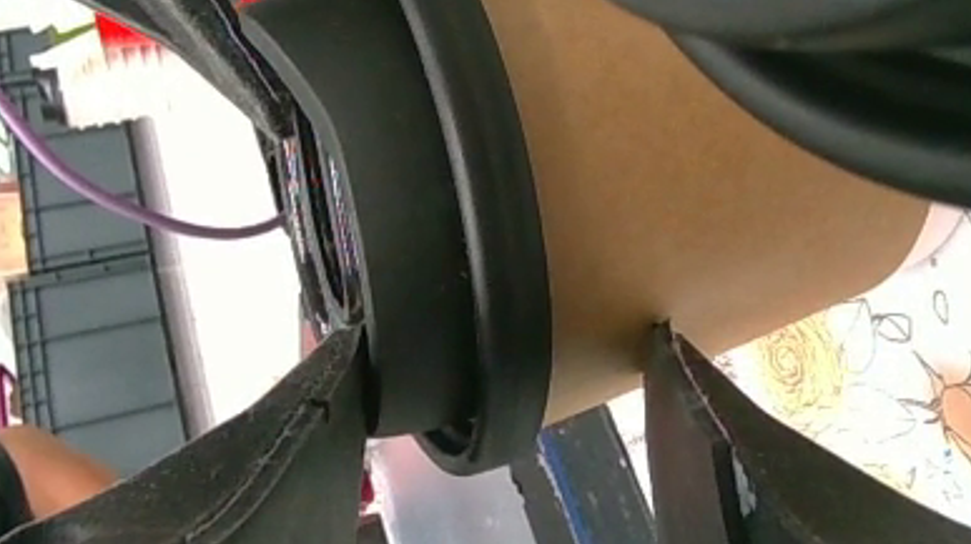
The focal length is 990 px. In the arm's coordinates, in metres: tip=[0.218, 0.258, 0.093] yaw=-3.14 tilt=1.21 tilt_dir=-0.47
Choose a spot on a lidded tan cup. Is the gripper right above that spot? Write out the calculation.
Lidded tan cup: at (698, 189)
Spot straight below the gripper: (928, 256)
Gap right in the picture ≈ 0.011 m (as if seen from straight overhead; perspective puts the point's pixel left of the landing spot)
Gap up in the picture ≈ 0.026 m
Picture right, in the arm's axes = (cos(yaw), sin(yaw)) = (cos(-3.14), sin(-3.14)) = (-1.000, -0.002)
Picture up, in the arm's axes = (-sin(yaw), cos(yaw)) = (0.002, -1.000)
Move = gap right × picture right + gap up × picture up = 0.011 × (-1.000, -0.002) + 0.026 × (0.002, -1.000) = (-0.011, -0.026) m
Target = tip + move = (0.218, 0.258) + (-0.011, -0.026) = (0.207, 0.232) m
Distance to move = √((-0.011)² + (-0.026)²) = 0.028 m
Lined up (within 0.02 m)? 0.028 ≥ 0.02, so no
